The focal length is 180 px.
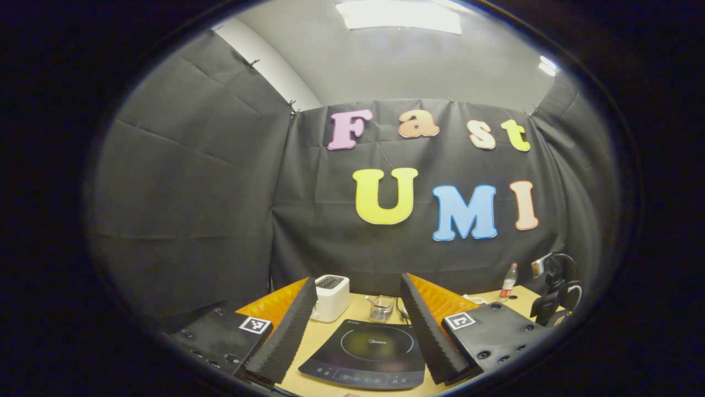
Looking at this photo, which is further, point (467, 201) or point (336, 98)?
point (336, 98)

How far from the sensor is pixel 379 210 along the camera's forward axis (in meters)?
0.91

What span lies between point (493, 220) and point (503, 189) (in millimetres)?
222

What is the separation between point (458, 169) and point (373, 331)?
0.97 meters

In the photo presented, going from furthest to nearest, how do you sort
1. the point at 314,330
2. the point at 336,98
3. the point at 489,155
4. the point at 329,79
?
the point at 336,98, the point at 329,79, the point at 489,155, the point at 314,330

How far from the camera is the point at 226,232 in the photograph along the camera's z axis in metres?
0.68

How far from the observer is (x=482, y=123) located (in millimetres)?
853

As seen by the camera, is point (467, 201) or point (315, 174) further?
point (315, 174)

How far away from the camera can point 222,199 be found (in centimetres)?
68.1

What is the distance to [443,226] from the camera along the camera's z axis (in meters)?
0.81

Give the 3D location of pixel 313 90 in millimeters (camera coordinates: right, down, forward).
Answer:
(-610, -1985, 2210)

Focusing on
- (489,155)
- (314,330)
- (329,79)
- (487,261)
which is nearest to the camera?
(314,330)

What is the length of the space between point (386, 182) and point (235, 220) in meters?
0.84

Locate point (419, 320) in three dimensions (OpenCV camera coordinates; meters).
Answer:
(0.041, 0.083, 0.078)

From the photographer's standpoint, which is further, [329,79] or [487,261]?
[329,79]

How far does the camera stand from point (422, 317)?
0.07 meters

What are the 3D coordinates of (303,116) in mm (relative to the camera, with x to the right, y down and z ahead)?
(-403, -796, 1267)

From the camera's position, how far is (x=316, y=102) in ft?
7.76

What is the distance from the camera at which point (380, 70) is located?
5.601 feet

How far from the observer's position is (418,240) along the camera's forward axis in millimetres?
834

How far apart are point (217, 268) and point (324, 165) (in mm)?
898

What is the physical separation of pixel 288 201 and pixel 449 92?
261.3cm

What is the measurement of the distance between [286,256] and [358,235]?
46.8cm
